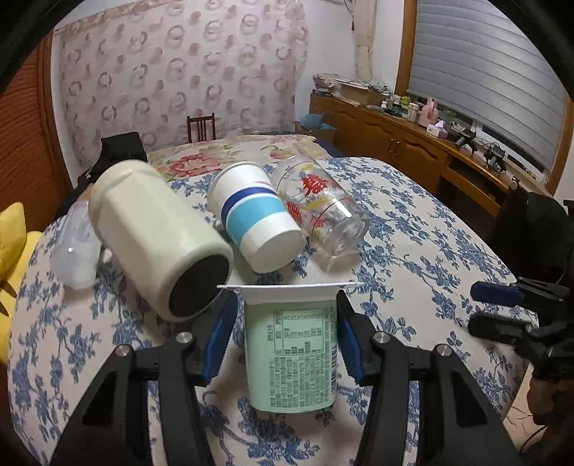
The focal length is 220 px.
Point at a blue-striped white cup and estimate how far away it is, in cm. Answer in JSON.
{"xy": [244, 199], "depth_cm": 17.2}
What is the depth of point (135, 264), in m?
0.112
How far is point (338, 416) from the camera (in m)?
0.105
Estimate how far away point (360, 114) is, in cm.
141.5
